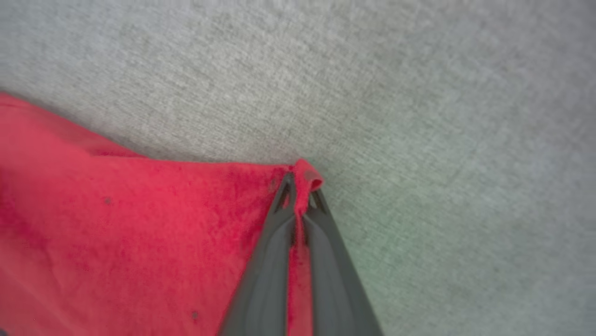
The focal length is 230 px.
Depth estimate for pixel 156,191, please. I'd say 8.8 centimeters.
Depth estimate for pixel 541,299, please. I'd say 11.3 centimeters.
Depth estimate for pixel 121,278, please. I'd say 10.3 centimeters.
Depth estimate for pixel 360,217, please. I'd say 9.9 centimeters.
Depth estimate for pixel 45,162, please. I'd say 8.6 centimeters.
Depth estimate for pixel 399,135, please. I'd say 8.8 centimeters.
